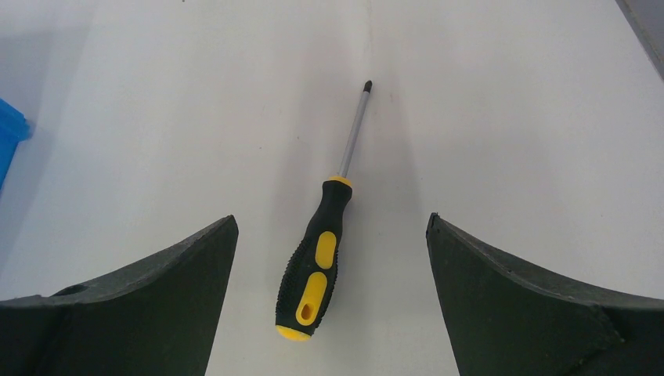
Distance, the screwdriver @ (317, 258) to the spot at (533, 260)? Answer: 134 mm.
Range to the spot at (389, 188)? Answer: 237 mm.
How do the spot at (74, 291) and the screwdriver @ (317, 258) compare, which is closer to the camera? Answer: The spot at (74, 291).
Depth of the spot at (351, 295) from the viewer? Answer: 208 mm.
